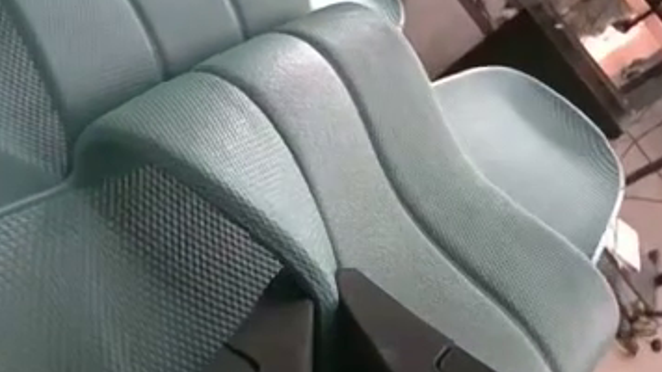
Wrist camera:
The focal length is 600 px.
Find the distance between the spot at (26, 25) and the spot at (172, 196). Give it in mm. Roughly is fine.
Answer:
50
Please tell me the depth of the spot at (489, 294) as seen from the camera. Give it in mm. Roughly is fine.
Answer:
137
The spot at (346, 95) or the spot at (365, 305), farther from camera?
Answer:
spot at (346, 95)
